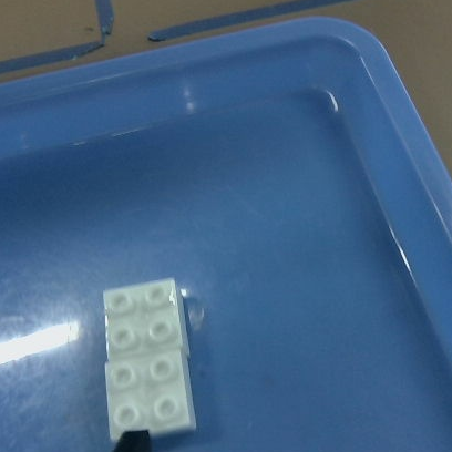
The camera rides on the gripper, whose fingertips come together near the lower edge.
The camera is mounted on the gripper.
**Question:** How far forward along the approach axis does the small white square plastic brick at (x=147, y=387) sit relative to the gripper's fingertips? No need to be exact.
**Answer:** 5 centimeters

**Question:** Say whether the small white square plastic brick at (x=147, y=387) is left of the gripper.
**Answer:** yes

